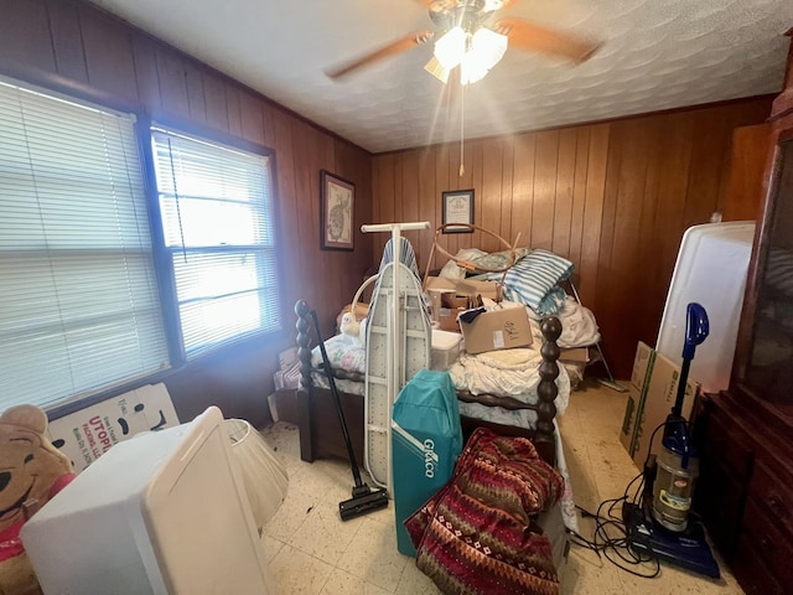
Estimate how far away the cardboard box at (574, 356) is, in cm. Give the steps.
Opposite edges: (559, 356), (589, 356)
Physical size ≈ 24.6 cm
Size in pixels = 589 − 559 = 30 px
Focal length ≈ 320 px
Distance = focal length × physical size / size in pixels = 320 × 24.6 / 30 = 262.4 cm
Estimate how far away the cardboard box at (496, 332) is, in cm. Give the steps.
Opposite edges: (462, 334), (530, 324)
Physical size ≈ 38.0 cm
Size in pixels = √((530 − 462)² + (334 − 324)²) = 69 px
Distance = focal length × physical size / size in pixels = 320 × 38.0 / 69 = 176.2 cm
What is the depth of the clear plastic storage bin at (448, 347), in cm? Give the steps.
Opposite edges: (444, 330), (444, 370)
Physical size ≈ 21.0 cm
Size in pixels = 370 − 330 = 40 px
Distance = focal length × physical size / size in pixels = 320 × 21.0 / 40 = 168.0 cm
